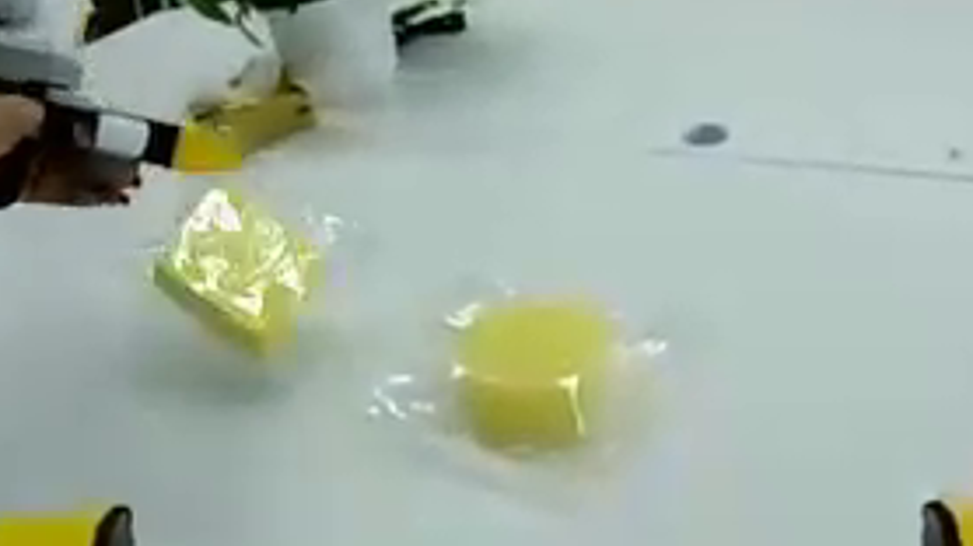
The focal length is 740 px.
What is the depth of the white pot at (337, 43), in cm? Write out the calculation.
Actual span ~ 12.7 cm
Opposite edges: (288, 69), (392, 37)
Span in the image = sqrt((392 - 288)**2 + (69 - 37)**2) = 109 px
Distance from the camera = focal length * actual span / span in the image = 740 * 12.7 / 109 = 86.2 cm
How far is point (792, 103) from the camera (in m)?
0.652
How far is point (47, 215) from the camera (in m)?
0.732
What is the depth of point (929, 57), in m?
0.695
